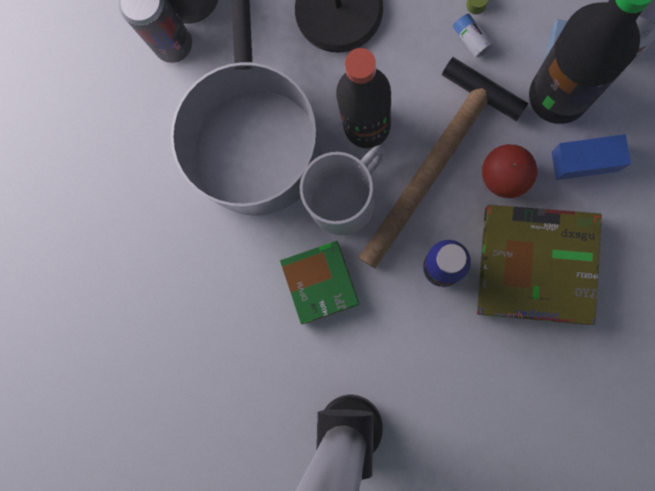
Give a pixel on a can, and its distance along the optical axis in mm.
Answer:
(158, 28), 876 mm

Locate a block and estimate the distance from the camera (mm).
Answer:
(590, 157), 884 mm

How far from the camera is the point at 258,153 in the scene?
959 mm

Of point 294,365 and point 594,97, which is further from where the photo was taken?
point 294,365

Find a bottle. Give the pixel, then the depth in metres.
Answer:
(446,263), 0.796 metres

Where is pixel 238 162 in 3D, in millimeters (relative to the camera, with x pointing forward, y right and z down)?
(960, -113, -106)

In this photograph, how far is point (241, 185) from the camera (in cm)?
95.7

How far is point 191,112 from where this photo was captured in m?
0.919

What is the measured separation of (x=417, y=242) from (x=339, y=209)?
0.106m

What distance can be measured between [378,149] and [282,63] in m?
0.204

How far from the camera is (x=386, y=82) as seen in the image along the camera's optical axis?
80.5 cm

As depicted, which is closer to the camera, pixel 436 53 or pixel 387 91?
pixel 387 91

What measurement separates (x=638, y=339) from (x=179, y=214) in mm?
585

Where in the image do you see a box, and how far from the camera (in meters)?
[539, 264], 0.886 meters

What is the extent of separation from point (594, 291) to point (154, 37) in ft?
1.964

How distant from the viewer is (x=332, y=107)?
3.154 ft

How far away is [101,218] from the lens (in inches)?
38.24

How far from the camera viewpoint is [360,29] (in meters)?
0.950

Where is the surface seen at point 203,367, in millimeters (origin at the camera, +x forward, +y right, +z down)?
(941, -155, 153)

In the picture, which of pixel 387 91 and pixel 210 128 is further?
pixel 210 128

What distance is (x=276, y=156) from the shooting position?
0.957 meters
